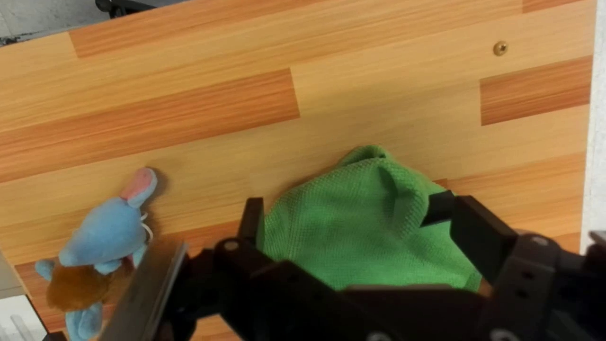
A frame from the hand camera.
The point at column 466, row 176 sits 8.9 in from the camera.
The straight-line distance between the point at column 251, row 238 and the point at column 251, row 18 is 5.4 in.
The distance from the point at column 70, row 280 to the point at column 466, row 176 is 10.1 in.
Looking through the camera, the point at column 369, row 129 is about 8.4 in away.
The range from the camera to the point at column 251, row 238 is 4.8 in.
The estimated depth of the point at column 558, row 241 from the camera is 9.4 in.
